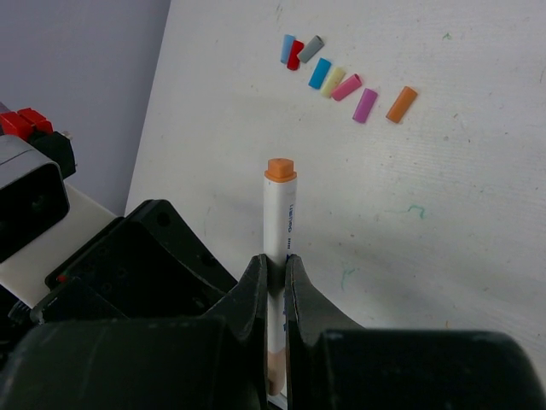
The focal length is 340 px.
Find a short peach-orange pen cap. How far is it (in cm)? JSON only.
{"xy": [279, 171], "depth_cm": 12.3}
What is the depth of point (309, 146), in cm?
36.2
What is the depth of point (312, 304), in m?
0.092
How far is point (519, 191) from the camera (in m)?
0.234
